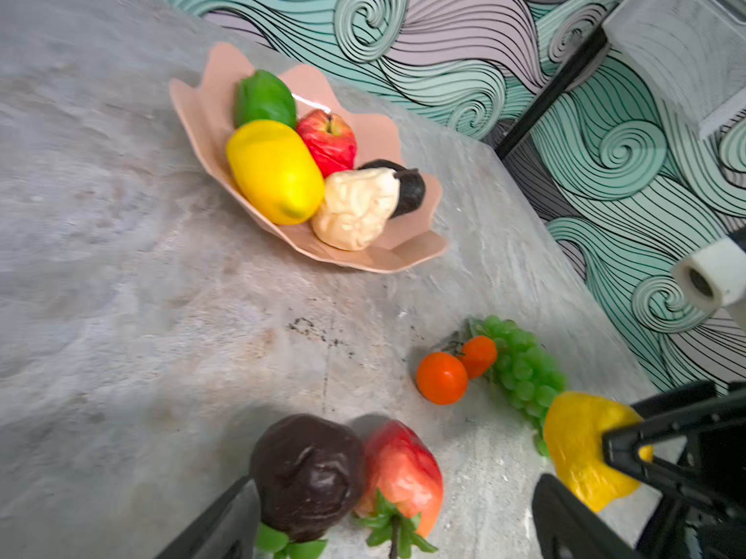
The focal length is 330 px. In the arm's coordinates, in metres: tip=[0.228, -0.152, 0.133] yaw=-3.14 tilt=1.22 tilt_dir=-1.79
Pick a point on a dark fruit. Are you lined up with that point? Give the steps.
Dark fruit: at (306, 470)
Spot straight below the gripper: (293, 529)
Error right in the picture ~ -0.002 m
Error up in the picture ~ 0.020 m
Picture right, in the arm's axes = (cos(yaw), sin(yaw)) = (cos(-3.14), sin(-3.14)) = (-1.000, -0.002)
Picture up, in the arm's axes = (-sin(yaw), cos(yaw)) = (0.002, -1.000)
Move = error right * picture right + error up * picture up = -0.002 * (-1.000, -0.002) + 0.020 * (0.002, -1.000) = (0.002, -0.020) m
New position = tip + move = (0.228, -0.152) + (0.002, -0.020) = (0.230, -0.172) m
Length of the move = sqrt(0.002**2 + (-0.020)**2) = 0.02010 m
Lined up (within 0.02 m)? 0.02010 >= 0.02, so no
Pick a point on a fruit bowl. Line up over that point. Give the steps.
Fruit bowl: at (203, 101)
Spot straight below the gripper: (293, 529)
Error right in the picture ~ -0.126 m
Error up in the picture ~ 0.260 m
Picture right, in the arm's axes = (cos(yaw), sin(yaw)) = (cos(-3.14), sin(-3.14)) = (-1.000, -0.002)
Picture up, in the arm's axes = (-sin(yaw), cos(yaw)) = (0.002, -1.000)
Move = error right * picture right + error up * picture up = -0.126 * (-1.000, -0.002) + 0.260 * (0.002, -1.000) = (0.127, -0.260) m
New position = tip + move = (0.228, -0.152) + (0.127, -0.260) = (0.355, -0.412) m
Length of the move = sqrt(0.127**2 + (-0.260)**2) = 0.289 m
Lined up to begin with (within 0.02 m)? 0.289 >= 0.02, so no
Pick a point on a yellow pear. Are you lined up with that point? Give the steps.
Yellow pear: at (583, 444)
Spot straight below the gripper: (293, 529)
Error right in the picture ~ 0.127 m
Error up in the picture ~ 0.034 m
Picture right, in the arm's axes = (cos(yaw), sin(yaw)) = (cos(-3.14), sin(-3.14)) = (-1.000, -0.002)
Picture up, in the arm's axes = (-sin(yaw), cos(yaw)) = (0.002, -1.000)
Move = error right * picture right + error up * picture up = 0.127 * (-1.000, -0.002) + 0.034 * (0.002, -1.000) = (-0.127, -0.034) m
New position = tip + move = (0.228, -0.152) + (-0.127, -0.034) = (0.101, -0.186) m
Length of the move = sqrt((-0.127)**2 + (-0.034)**2) = 0.131 m
Lined up (within 0.02 m)? 0.131 >= 0.02, so no
